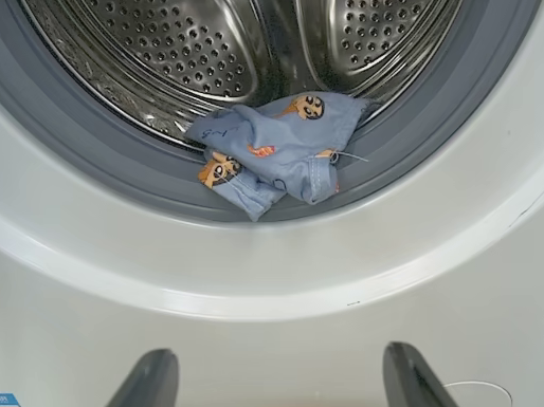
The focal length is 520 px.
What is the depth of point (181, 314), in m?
0.384
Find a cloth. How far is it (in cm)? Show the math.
Location: (276, 145)
Opposite edges: (199, 175), (352, 134)
Span in the image = √((352 - 199)² + (175 - 134)²) = 158 px
Real span ≈ 10.1 cm
Distance = focal length · real span / span in the image = 520 · 10.1 / 158 = 33.2 cm
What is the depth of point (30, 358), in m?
0.407
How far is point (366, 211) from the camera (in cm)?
35.2
